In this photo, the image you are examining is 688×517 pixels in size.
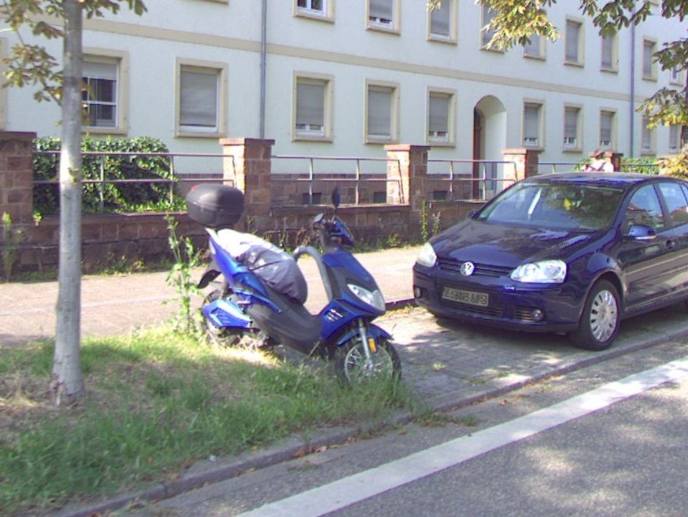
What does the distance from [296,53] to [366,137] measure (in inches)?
128

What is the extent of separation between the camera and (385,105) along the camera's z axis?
2253cm

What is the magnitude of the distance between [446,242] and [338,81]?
538 inches

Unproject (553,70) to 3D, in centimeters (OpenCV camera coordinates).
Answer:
(717, -630, 2879)

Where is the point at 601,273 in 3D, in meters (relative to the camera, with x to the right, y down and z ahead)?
(2.18, 0.10, 7.42)

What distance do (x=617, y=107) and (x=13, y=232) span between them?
93.8ft

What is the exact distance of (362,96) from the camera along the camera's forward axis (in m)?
21.5

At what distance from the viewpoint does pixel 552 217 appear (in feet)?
27.1

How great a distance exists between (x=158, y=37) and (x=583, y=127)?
1897cm

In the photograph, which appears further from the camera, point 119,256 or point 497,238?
point 119,256

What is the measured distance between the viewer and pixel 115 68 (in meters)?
15.9

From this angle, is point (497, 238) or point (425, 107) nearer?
point (497, 238)

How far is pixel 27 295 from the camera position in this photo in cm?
764

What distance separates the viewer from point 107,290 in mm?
8151

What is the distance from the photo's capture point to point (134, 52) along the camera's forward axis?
1611 cm

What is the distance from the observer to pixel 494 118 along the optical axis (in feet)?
88.6

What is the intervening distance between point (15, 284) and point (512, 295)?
491 cm

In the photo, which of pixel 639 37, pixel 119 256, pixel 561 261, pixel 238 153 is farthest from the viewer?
pixel 639 37

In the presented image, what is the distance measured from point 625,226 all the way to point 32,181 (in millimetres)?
6014

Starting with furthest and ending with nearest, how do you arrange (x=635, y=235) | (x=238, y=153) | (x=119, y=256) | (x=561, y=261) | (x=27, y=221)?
(x=238, y=153) > (x=119, y=256) > (x=27, y=221) > (x=635, y=235) > (x=561, y=261)

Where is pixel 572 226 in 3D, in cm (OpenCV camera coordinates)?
(205, -30, 778)

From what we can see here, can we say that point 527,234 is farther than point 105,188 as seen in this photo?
No

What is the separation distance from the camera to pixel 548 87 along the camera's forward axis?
28.6m
